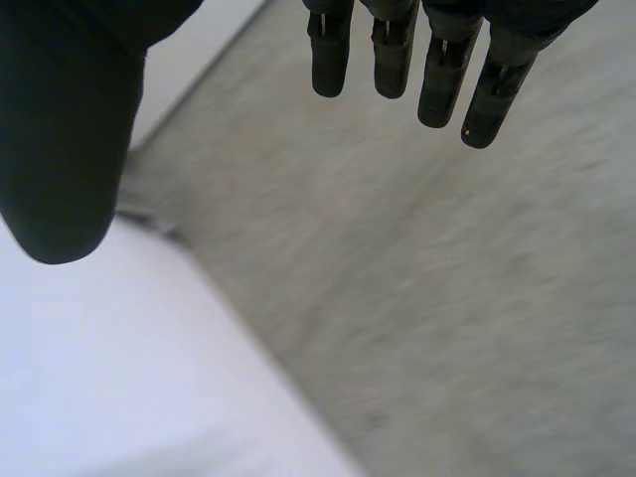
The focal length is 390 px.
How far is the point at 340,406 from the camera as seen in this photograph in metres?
0.617

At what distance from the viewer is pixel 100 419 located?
327mm

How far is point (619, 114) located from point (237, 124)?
67.7cm

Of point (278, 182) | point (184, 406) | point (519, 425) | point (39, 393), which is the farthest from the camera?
point (278, 182)

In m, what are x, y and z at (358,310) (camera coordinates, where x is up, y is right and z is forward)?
(-0.124, 0.072, 0.647)

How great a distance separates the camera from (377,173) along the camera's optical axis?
0.697m

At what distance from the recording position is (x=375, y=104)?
2.405 feet

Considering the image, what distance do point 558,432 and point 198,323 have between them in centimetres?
53.0

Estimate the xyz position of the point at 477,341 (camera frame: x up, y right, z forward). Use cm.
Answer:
(-15.6, 24.0, 57.3)

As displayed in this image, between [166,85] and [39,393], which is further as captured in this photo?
[166,85]

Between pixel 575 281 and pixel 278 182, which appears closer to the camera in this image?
pixel 575 281

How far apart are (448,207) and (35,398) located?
577 millimetres

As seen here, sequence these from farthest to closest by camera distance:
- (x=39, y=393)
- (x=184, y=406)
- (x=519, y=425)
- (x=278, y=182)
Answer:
(x=278, y=182) → (x=519, y=425) → (x=184, y=406) → (x=39, y=393)

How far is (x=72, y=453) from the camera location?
28.5 centimetres

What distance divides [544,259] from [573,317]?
0.087m

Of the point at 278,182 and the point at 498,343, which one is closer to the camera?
the point at 498,343

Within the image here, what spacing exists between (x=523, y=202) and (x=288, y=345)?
44.4cm

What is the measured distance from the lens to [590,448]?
19.56 inches

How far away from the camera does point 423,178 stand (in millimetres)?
665

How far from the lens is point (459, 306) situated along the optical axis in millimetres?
594

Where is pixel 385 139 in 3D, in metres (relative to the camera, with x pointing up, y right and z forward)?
(0.173, 0.128, 0.708)

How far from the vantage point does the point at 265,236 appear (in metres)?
0.743

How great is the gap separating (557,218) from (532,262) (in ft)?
0.255
